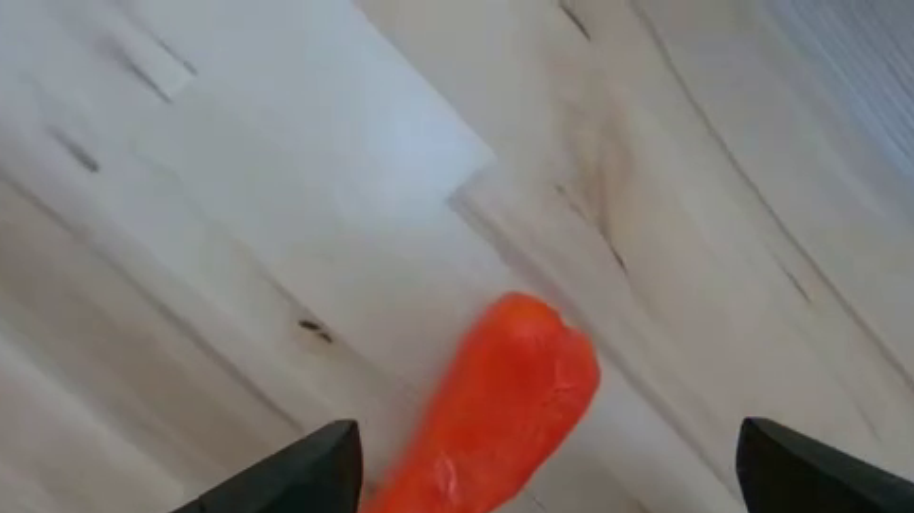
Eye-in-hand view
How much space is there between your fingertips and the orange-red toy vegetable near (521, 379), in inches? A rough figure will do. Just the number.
2

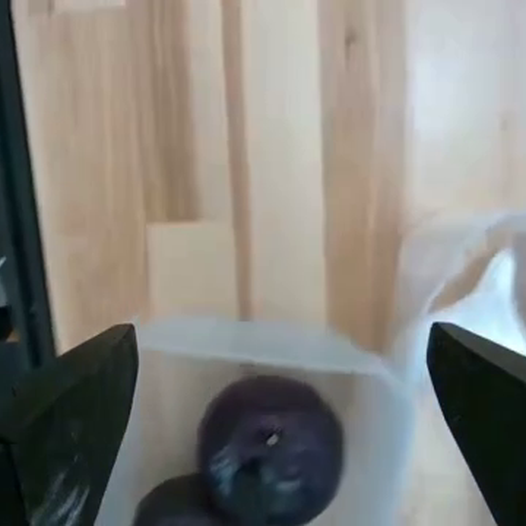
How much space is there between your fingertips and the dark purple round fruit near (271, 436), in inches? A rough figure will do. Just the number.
4

